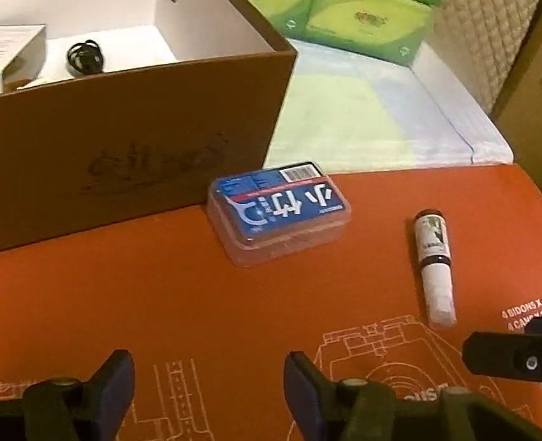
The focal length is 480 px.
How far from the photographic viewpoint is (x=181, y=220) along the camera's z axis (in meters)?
0.316

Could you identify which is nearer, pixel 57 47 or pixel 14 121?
pixel 14 121

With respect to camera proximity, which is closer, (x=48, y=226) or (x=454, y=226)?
(x=48, y=226)

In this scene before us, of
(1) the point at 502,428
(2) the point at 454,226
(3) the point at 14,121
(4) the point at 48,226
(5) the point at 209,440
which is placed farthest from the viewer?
(2) the point at 454,226

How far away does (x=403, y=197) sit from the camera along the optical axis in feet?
1.248

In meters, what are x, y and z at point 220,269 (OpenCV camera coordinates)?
(-0.031, 0.031, 0.299)

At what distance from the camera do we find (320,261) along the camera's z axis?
1.048ft

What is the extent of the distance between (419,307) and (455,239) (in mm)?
82

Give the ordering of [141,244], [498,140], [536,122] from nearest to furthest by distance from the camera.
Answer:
[141,244] → [498,140] → [536,122]

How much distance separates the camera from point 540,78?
2.926ft

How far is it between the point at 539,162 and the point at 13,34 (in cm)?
123.1

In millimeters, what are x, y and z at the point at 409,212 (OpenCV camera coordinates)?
(112, -7, 372)

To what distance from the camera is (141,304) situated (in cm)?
27.0

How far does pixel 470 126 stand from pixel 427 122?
0.214ft

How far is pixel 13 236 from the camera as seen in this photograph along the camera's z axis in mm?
260

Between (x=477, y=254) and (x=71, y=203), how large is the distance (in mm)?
303

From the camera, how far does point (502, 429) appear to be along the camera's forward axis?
0.078 meters

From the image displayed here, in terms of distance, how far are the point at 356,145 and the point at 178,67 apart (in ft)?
0.708

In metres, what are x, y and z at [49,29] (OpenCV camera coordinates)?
(-0.208, -0.188, 0.398)

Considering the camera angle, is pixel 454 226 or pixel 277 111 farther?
pixel 454 226

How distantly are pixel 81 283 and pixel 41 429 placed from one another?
0.208 meters

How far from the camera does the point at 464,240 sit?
0.367 m

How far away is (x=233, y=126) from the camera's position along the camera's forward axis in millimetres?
280
